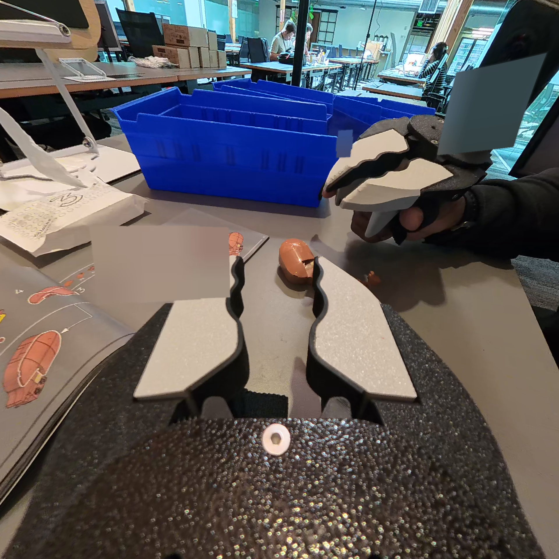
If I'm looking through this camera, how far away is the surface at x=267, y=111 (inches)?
approx. 17.5 inches

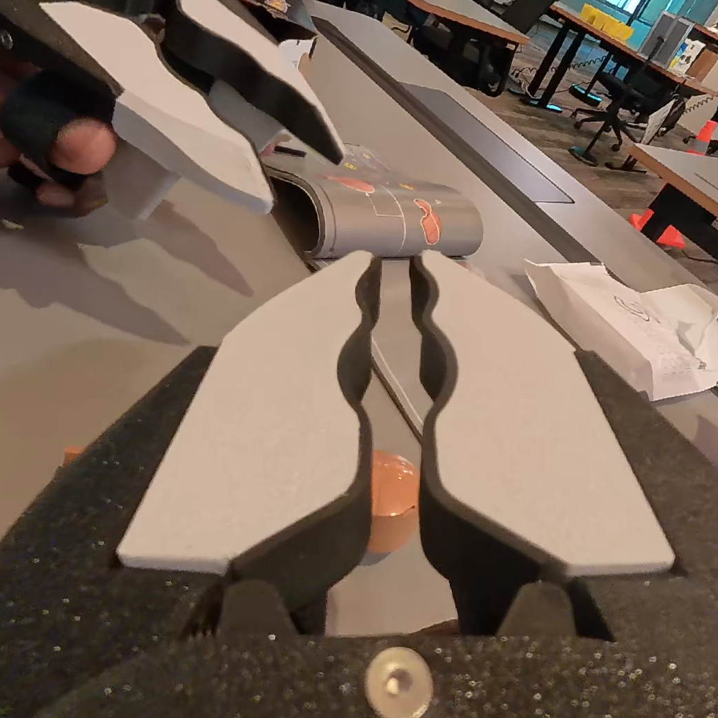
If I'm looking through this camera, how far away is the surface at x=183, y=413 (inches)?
approx. 3.3 inches

